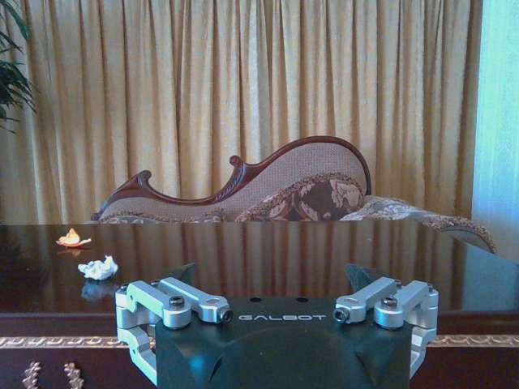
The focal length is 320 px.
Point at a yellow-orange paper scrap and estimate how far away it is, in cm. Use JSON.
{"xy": [70, 239], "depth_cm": 58.1}
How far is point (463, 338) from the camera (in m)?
0.328
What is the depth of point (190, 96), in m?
2.432
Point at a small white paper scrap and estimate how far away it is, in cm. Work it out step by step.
Location: (100, 271)
Edges: (95, 260), (102, 279)
Size in pixels = √((102 − 95)² + (279 − 260)²) = 20 px
Physical size ≈ 2.7 cm
Depth = focal length × physical size / size in pixels = 320 × 2.7 / 20 = 43.2 cm
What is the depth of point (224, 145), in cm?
244.4
